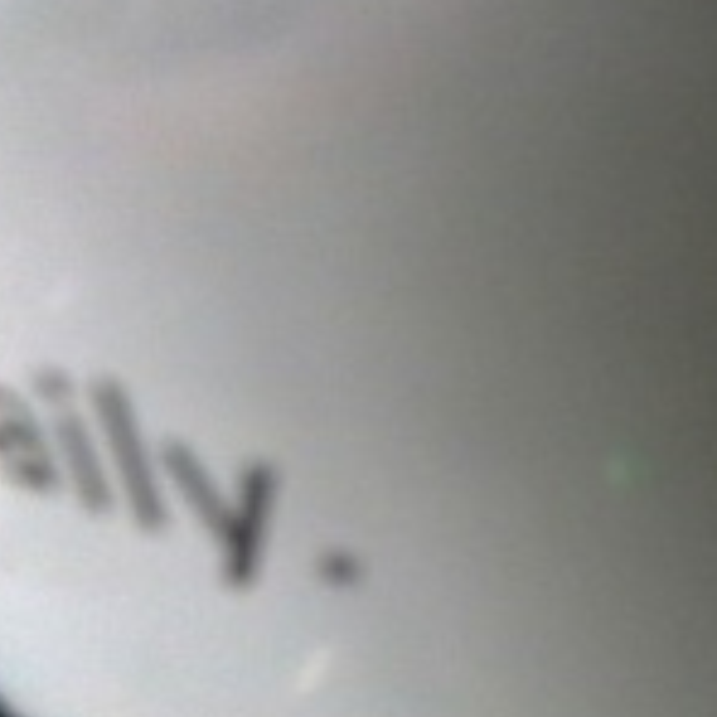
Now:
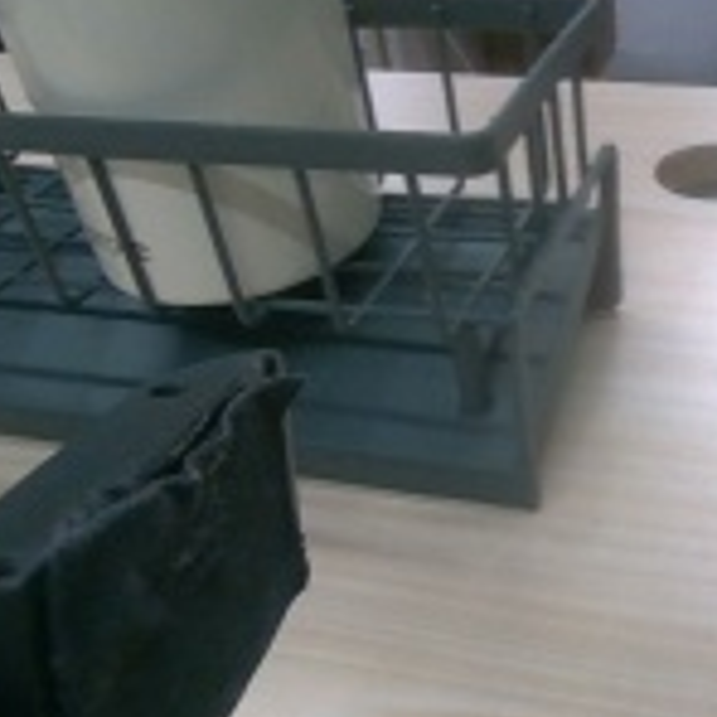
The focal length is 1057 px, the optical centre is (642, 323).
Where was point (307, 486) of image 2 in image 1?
out of view
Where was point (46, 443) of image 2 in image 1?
out of view
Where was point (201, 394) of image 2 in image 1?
on the gripper
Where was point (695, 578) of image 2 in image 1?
out of view
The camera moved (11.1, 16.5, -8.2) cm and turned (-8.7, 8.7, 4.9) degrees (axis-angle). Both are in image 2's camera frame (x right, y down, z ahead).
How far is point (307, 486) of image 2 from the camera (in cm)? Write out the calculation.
Match in image 1: out of view, so can't triangulate
Depth by eye ≈ 28.3 cm
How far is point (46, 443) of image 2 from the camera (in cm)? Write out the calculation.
Match in image 1: out of view, so can't triangulate
Depth by eye ≈ 30.3 cm
